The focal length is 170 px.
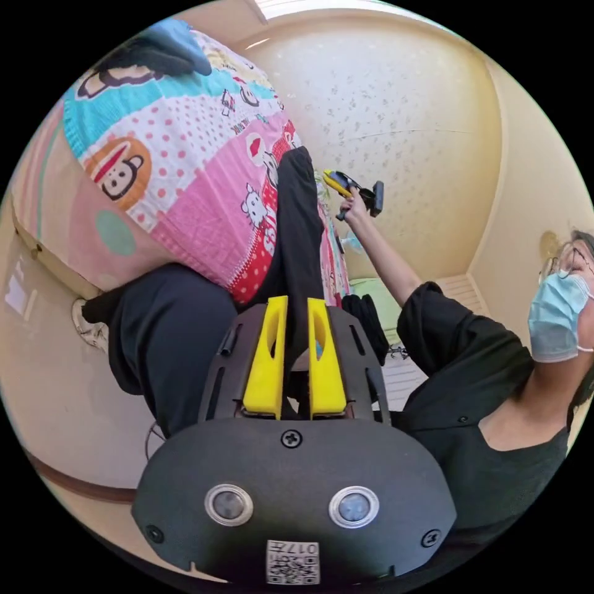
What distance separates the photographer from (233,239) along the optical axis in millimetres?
226

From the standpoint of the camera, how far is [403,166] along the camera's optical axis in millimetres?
1330

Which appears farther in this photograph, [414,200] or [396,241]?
[396,241]

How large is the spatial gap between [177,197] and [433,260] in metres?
3.431

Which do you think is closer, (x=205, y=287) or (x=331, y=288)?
(x=205, y=287)

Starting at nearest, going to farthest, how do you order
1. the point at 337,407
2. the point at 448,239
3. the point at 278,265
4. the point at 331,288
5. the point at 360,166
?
the point at 337,407 → the point at 278,265 → the point at 331,288 → the point at 360,166 → the point at 448,239

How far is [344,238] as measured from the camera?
2.201m

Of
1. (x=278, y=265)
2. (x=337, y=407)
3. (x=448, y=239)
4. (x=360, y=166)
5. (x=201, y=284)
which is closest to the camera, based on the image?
(x=337, y=407)

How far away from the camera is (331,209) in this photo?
1913 mm

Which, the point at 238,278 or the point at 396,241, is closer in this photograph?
the point at 238,278

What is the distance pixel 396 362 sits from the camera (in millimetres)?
2609

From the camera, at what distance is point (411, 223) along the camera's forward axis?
76.58 inches

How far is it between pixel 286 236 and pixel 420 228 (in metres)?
2.544

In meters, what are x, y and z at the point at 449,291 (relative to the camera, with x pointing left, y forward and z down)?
(-2.803, 2.576, -0.236)

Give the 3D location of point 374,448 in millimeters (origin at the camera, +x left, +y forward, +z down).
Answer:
(-24, 42, 47)

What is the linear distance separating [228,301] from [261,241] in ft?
0.385

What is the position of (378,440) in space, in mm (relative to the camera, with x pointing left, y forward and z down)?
(-26, 44, 46)

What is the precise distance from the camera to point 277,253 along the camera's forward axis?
0.331 m

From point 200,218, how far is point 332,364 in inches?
8.52

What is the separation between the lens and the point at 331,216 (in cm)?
195.9

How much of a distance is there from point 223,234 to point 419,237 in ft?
9.225

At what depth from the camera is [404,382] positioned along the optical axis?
2426 mm

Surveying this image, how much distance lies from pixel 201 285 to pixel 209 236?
0.064 meters
